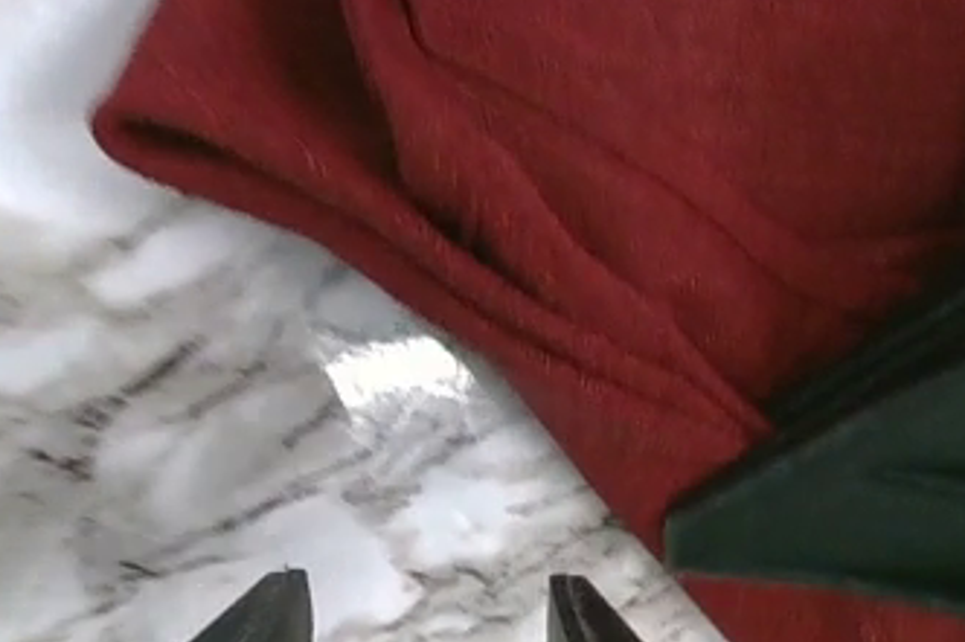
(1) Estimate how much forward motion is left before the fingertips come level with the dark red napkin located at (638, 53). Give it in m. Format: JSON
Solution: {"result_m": 0.085}
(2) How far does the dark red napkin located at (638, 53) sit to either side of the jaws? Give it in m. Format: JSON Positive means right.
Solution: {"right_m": 0.032}
